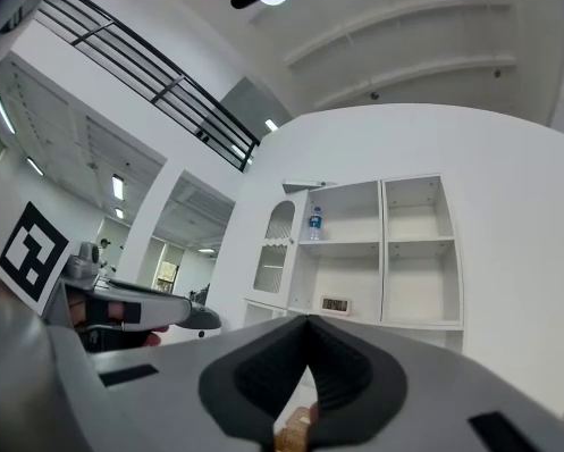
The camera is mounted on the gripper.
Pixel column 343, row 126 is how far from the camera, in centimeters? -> Maybe 152.1 centimeters.
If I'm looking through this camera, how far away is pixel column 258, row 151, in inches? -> Around 103.5 inches.
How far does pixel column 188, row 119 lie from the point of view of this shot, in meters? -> Pixel column 188, row 119 sits about 2.087 meters away.
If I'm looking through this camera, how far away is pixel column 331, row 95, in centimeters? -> 360.6 centimeters.
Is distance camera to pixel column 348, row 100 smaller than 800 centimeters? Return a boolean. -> true
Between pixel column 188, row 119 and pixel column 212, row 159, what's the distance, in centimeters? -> The distance is about 72.4 centimeters.
